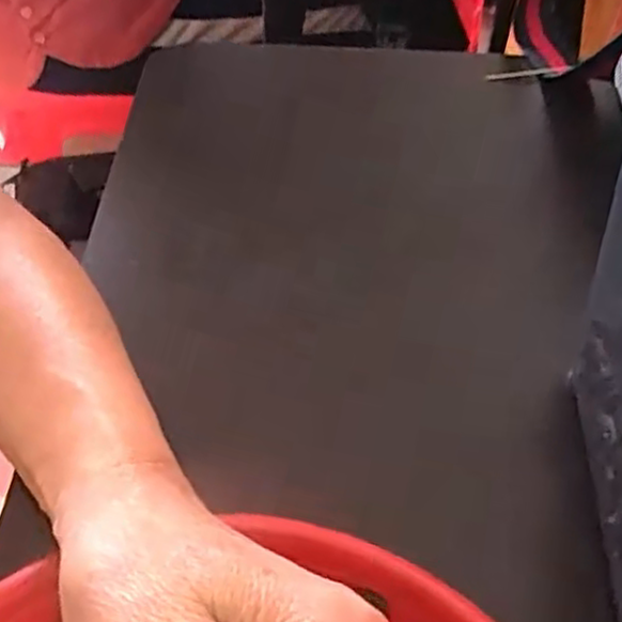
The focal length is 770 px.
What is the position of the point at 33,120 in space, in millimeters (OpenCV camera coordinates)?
(-425, -293, 1163)

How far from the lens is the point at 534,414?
0.404 meters

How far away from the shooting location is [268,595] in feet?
0.558

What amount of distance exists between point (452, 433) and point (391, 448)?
1.41 inches

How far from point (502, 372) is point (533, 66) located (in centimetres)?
20.2

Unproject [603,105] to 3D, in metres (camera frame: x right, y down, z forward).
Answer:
(0.173, -0.122, 0.459)

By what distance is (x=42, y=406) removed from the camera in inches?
9.94

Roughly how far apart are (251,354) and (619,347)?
0.651 feet

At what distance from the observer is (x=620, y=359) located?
298 mm

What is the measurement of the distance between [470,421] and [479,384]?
0.023 m

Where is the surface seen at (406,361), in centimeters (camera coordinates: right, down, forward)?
(5.0, 2.7, 41.2)

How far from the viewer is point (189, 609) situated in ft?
0.548

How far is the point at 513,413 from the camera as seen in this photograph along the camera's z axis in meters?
0.408

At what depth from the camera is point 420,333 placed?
0.404m

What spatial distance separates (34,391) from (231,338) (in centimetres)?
17.5

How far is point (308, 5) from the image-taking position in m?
0.675

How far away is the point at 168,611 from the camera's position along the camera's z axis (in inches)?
6.58
